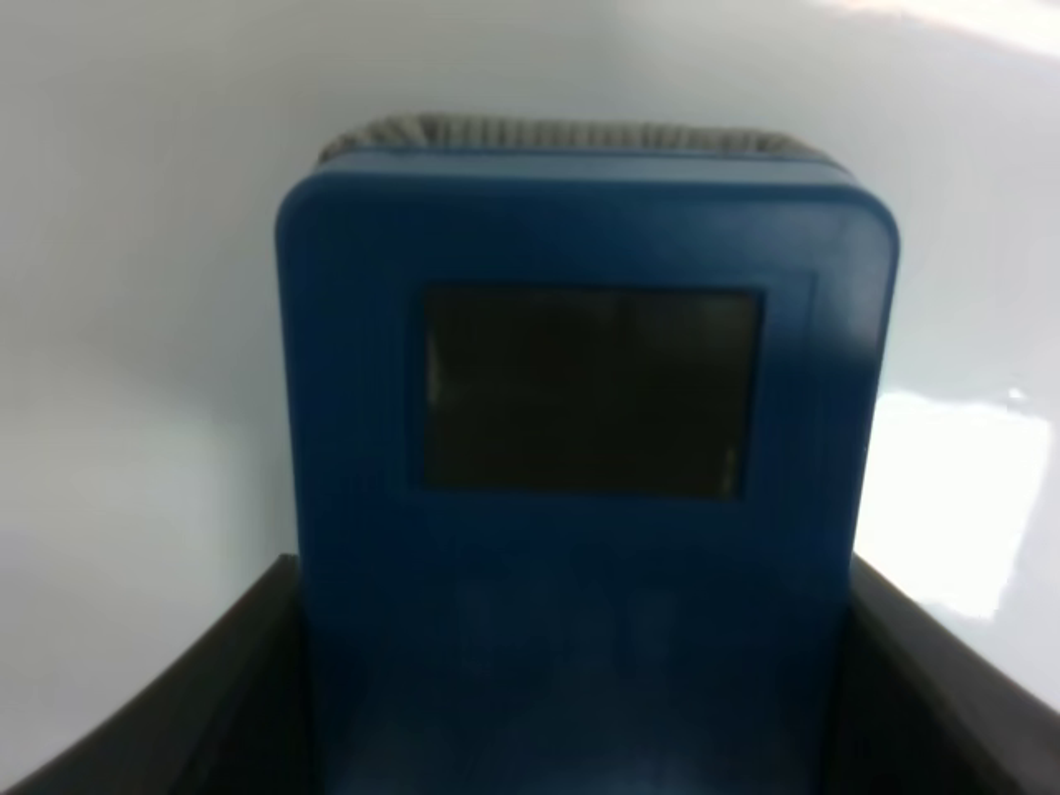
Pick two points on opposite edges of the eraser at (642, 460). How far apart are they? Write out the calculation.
Physical size ≈ 5.8 cm
Endpoints: (293, 460), (865, 460)
Size in the image = 865 − 293 = 572 px
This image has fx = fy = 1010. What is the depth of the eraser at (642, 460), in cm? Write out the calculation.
Distance from the camera = focal length × physical size / size in the image = 1010 × 5.8 / 572 = 10.2 cm
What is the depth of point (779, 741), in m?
0.11
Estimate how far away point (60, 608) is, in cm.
15.9
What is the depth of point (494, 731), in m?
0.11
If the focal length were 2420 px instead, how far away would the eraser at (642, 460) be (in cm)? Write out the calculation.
Distance from the camera = focal length × physical size / size in the image = 2420 × 5.8 / 572 = 24.5 cm
